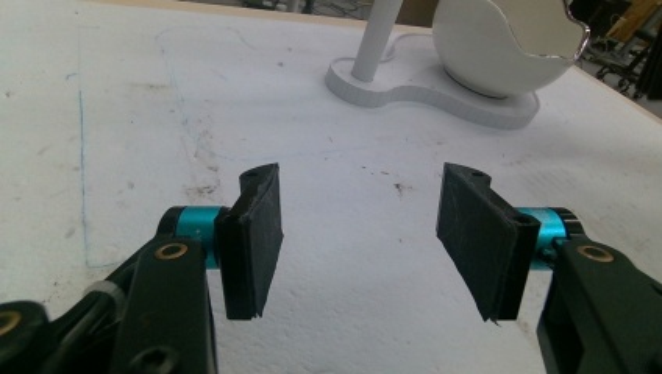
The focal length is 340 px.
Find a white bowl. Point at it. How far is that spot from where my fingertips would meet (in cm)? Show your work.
Where the fingertips would meet: at (360, 209), depth ≈ 11.4 cm
White bowl: at (509, 42), depth ≈ 27.3 cm
Forward = object depth − fingertip depth = 27.3 − 11.4 = 15.9 cm
Right of the fingertips ≈ 13.5 cm
Down from the fingertips ≈ -12.5 cm
Total distance = √(forward² + right² + down²) = √(15.9² + 13.5² + (-12.5)²) = 24.3 cm
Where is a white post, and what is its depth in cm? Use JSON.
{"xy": [384, 19], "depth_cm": 25.3}
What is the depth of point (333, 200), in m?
0.199
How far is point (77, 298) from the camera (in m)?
0.128
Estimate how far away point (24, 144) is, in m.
0.169
